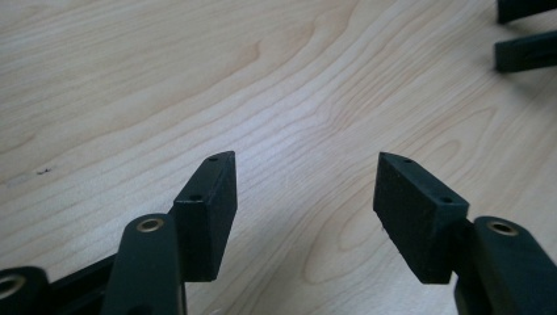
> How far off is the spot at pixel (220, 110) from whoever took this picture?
15.6 centimetres
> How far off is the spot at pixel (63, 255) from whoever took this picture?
11.0 centimetres
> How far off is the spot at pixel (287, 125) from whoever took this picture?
15.8 centimetres
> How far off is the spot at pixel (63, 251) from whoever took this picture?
11.1 centimetres
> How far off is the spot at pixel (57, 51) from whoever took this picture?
16.1 centimetres
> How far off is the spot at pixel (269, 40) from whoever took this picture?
19.3 centimetres
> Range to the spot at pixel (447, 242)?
7.1 centimetres
